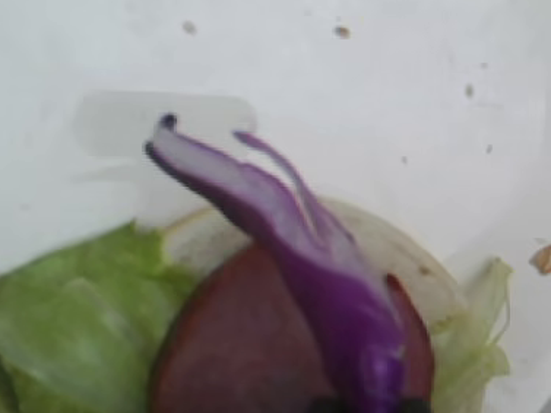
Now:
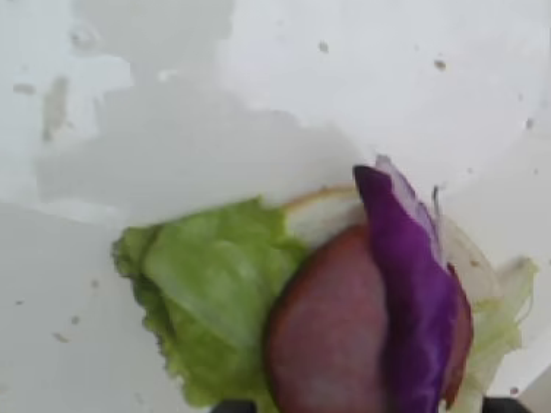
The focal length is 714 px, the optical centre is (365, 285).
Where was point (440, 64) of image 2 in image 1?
[342, 31]
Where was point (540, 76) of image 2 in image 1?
[471, 30]
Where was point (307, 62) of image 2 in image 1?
[170, 46]
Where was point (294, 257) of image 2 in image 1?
[178, 290]
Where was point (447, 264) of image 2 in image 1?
[389, 276]
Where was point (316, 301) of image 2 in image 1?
[210, 343]
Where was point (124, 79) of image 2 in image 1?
out of view
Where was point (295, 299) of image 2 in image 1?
[181, 344]
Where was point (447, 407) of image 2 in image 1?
out of view
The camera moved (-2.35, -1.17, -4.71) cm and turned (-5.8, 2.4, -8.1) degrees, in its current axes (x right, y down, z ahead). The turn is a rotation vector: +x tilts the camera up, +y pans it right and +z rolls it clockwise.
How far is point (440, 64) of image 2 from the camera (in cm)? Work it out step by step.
Match in image 1: (342, 31)
Lens distortion: small
Corrected for the turn = (342, 31) rotated by (5.8, -2.4, 8.1) degrees = (353, -57)
Disparity in y = -57 - 64 = -121 px
Pixels from centre = -57 - 285 = -342 px
Depth = (focal length * move down - pixels from centre * move ahead) / disparity = (714 * (-1.17) - (-342) * (-4.71)) / (-121) = (-835.38 - 1610.82) / (-121) = -2446.2 / (-121) = 20.2 cm
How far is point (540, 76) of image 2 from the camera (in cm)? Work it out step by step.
Match in image 1: (471, 30)
Lens distortion: small
Corrected for the turn = (471, 30) rotated by (5.8, -2.4, 8.1) degrees = (486, -36)
Disparity in y = -36 - 76 = -112 px
Pixels from centre = -36 - 285 = -321 px
Depth = (focal length * move down - pixels from centre * move ahead) / disparity = (714 * (-1.17) - (-321) * (-4.71)) / (-112) = (-835.38 - 1511.91) / (-112) = -2347.29 / (-112) = 21.0 cm
